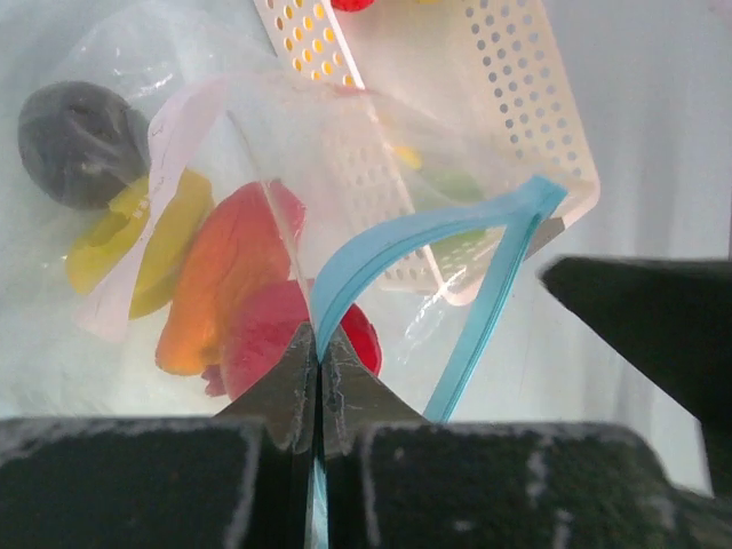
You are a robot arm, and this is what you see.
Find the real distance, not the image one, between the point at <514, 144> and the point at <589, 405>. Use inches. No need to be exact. ~12 in
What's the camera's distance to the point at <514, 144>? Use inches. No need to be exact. ~18 in
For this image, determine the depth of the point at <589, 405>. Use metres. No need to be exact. ~0.56 m
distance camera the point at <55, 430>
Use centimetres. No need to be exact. ~3 cm
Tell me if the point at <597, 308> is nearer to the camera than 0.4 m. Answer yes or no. yes
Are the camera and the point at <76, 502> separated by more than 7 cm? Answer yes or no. no
